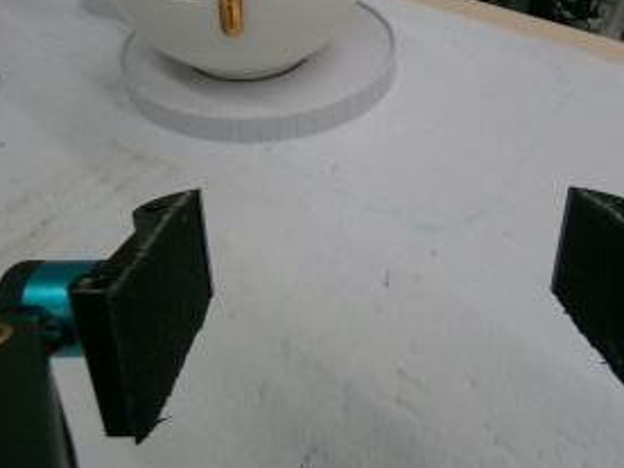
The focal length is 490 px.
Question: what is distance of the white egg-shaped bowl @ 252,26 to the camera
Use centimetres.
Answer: Roughly 23.5 centimetres from the viewpoint.

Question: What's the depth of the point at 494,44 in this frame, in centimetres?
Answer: 32.0 centimetres, roughly.

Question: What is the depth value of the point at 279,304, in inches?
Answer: Approximately 7.5 inches.

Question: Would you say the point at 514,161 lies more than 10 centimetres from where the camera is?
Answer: Yes.

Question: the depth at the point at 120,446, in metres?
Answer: Looks like 0.158 metres.

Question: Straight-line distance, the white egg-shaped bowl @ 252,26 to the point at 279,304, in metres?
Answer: Around 0.134 metres.

